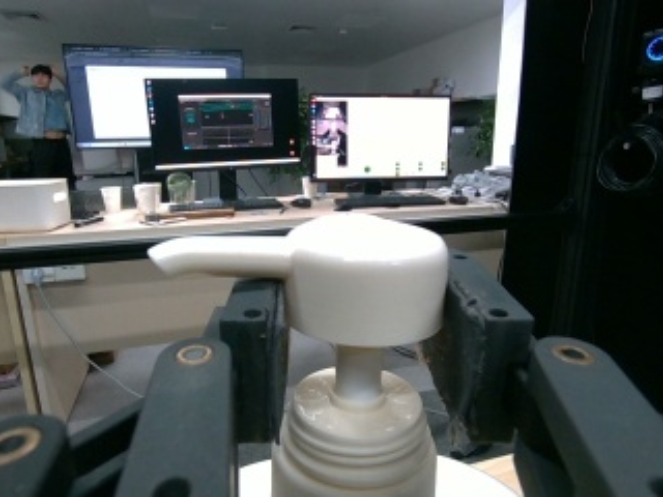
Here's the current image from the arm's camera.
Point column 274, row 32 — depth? ~544.9 centimetres
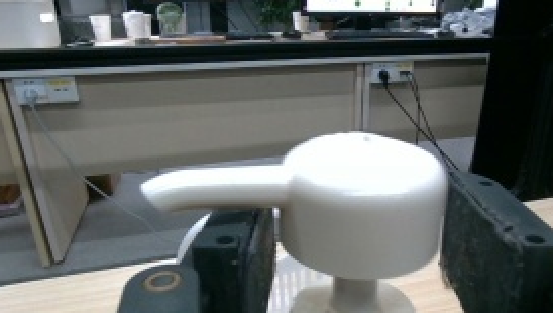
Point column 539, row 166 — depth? ~131.9 centimetres
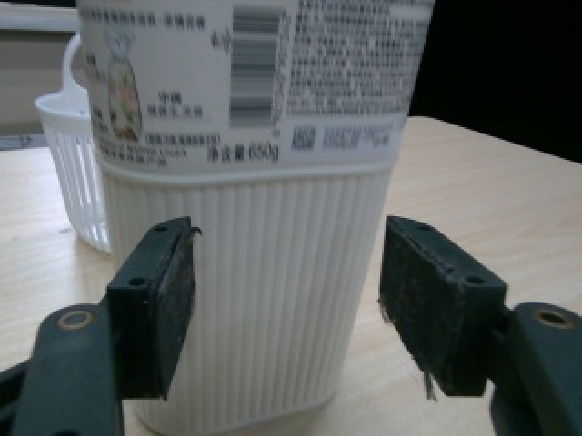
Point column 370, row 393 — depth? ~19.3 centimetres
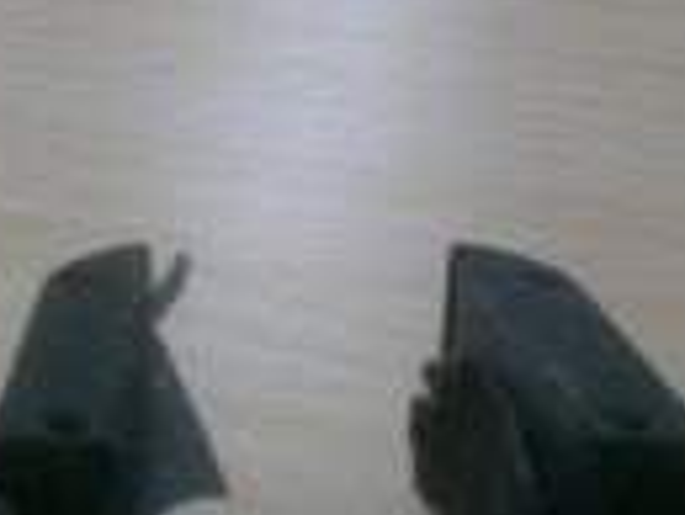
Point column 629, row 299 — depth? ~25.0 centimetres
